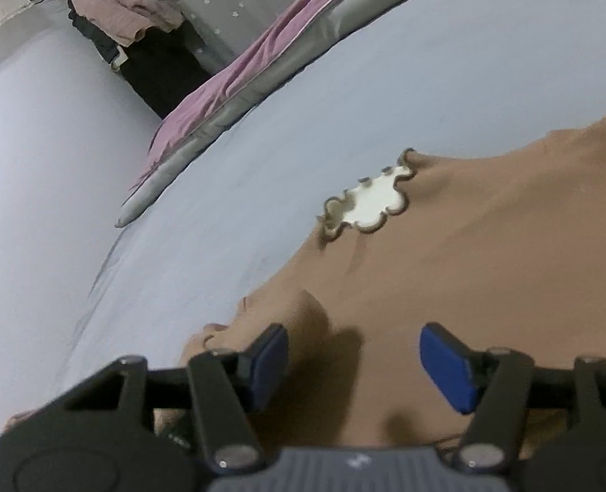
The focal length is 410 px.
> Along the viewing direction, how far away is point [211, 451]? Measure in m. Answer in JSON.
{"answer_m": 0.060}
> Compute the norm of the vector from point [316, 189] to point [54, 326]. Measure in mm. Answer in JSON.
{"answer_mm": 1741}
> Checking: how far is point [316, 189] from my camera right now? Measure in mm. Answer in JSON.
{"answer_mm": 423}
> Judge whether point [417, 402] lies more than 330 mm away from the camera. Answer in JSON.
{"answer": false}
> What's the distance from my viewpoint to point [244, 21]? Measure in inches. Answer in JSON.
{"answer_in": 84.0}
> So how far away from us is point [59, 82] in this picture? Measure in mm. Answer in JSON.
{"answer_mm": 2013}
